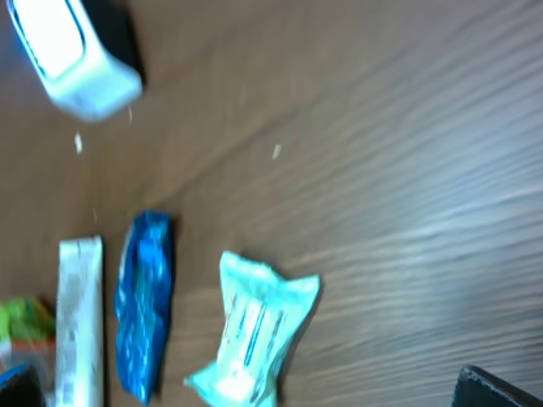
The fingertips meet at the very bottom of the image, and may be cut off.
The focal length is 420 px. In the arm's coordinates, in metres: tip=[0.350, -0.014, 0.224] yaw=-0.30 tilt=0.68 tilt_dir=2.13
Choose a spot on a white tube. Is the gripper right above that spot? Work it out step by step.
White tube: pixel (80, 343)
Going straight down, the gripper lands at: (423, 284)
Gap right in the image ≈ -0.341 m
Gap up in the image ≈ -0.087 m
Image right, in the arm's axes = (cos(yaw), sin(yaw)) = (cos(-0.30), sin(-0.30)) = (0.955, -0.296)
Image up, in the arm's axes = (-sin(yaw), cos(yaw)) = (0.296, 0.955)
Move = gap right × image right + gap up × image up = -0.341 × (0.955, -0.296) + (-0.087) × (0.296, 0.955) = (-0.351, 0.018) m
Goal = tip + move = (0.350, -0.014) + (-0.351, 0.018) = (-0.001, 0.004) m
Length of the move = √((-0.351)² + 0.018²) = 0.351 m
Lined up (within 0.02 m)? 0.351 ≥ 0.02, so no
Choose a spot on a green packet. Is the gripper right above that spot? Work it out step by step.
Green packet: pixel (268, 301)
Going straight down, the gripper lands at: (423, 284)
Gap right in the image ≈ -0.115 m
Gap up in the image ≈ -0.021 m
Image right, in the arm's axes = (cos(yaw), sin(yaw)) = (cos(-0.30), sin(-0.30)) = (0.955, -0.296)
Image up, in the arm's axes = (-sin(yaw), cos(yaw)) = (0.296, 0.955)
Move = gap right × image right + gap up × image up = -0.115 × (0.955, -0.296) + (-0.021) × (0.296, 0.955) = (-0.116, 0.014) m
Goal = tip + move = (0.350, -0.014) + (-0.116, 0.014) = (0.234, 0.000) m
Length of the move = √((-0.116)² + 0.014²) = 0.117 m
Lined up (within 0.02 m)? 0.117 ≥ 0.02, so no
